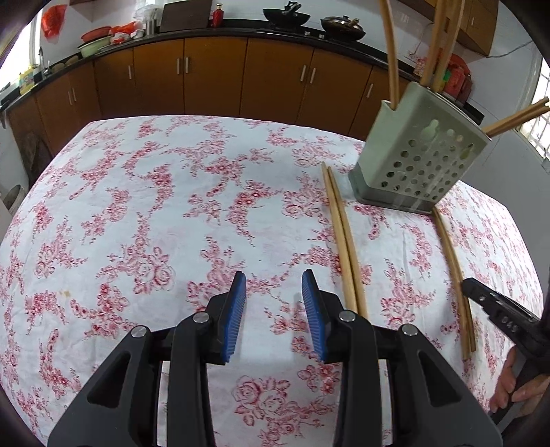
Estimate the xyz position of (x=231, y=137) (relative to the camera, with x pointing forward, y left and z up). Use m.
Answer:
(0.252, 0.055, 0.110)

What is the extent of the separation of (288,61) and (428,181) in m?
1.178

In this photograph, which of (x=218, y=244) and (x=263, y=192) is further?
(x=263, y=192)

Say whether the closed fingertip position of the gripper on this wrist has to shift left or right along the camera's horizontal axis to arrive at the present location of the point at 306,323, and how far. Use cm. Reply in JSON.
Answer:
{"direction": "right", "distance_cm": 2.3}

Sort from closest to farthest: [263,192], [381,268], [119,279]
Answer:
[119,279] < [381,268] < [263,192]

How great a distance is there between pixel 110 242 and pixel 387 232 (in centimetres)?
26.7

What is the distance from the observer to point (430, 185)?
198mm

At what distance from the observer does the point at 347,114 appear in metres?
1.224

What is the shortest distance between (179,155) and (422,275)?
298mm

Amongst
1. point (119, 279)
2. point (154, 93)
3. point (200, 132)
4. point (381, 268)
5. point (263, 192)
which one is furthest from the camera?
point (154, 93)

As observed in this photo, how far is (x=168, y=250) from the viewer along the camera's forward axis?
15.1 cm

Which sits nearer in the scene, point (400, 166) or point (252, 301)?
point (252, 301)

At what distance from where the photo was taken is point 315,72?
1007mm

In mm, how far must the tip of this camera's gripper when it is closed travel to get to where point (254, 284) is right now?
24

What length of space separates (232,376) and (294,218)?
140 mm

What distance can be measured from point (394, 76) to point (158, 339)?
0.741 ft

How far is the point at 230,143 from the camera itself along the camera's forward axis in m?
0.244

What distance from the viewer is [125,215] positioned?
16.1 centimetres

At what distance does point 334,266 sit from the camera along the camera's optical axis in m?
0.168

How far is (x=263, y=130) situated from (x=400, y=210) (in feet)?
0.686

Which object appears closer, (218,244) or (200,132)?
(218,244)

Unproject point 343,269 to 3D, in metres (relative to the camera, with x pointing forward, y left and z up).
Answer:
(0.165, -0.057, -0.037)

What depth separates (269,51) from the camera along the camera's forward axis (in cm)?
90.9

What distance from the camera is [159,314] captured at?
12.0cm

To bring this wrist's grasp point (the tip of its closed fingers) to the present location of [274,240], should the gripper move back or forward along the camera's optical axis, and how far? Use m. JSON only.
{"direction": "forward", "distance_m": 0.044}

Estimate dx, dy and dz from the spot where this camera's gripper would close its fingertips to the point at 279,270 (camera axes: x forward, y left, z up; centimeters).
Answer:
(2.8, -0.4, 0.0)

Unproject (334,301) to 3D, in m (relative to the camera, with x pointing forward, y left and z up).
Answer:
(0.091, -0.028, -0.036)
